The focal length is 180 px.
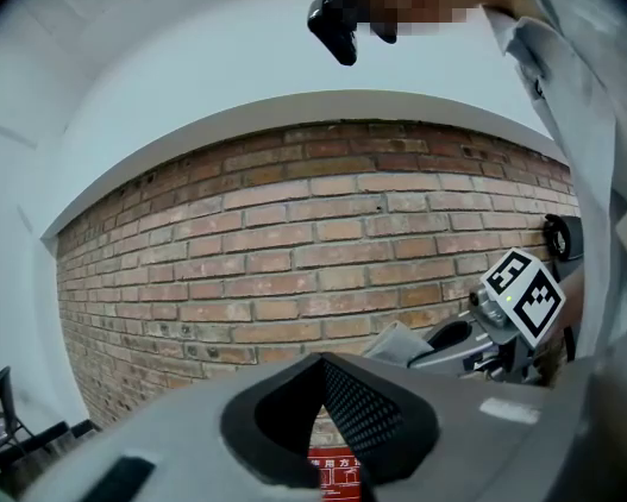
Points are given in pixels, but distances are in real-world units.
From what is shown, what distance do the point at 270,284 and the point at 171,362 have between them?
437 mm

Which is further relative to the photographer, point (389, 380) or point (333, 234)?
point (333, 234)

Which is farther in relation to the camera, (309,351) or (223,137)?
(223,137)

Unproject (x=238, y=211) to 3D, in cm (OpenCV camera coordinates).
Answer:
(-20.0, -10.9, 46.1)

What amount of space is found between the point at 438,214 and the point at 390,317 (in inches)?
11.64

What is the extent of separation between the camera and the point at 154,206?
492 millimetres

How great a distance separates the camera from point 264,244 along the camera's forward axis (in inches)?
17.35

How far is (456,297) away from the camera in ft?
1.267

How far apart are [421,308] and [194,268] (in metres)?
0.615

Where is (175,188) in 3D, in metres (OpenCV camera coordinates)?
(-0.444, -0.211, 0.491)

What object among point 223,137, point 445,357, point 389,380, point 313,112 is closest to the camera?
point 389,380

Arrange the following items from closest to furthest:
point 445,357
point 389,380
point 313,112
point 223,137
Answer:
1. point 389,380
2. point 445,357
3. point 313,112
4. point 223,137

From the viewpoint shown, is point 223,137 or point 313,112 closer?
point 313,112

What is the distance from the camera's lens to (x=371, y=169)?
0.445 metres

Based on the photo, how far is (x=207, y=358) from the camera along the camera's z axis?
414 millimetres

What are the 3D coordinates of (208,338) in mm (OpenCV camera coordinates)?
(-292, 238, 421)

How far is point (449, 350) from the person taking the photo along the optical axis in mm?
157

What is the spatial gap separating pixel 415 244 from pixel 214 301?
544mm

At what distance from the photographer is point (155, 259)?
0.466 m

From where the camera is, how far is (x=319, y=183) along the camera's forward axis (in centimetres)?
45.0

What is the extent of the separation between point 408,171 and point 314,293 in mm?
407

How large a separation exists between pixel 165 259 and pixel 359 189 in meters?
0.597

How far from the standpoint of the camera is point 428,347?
0.585 feet
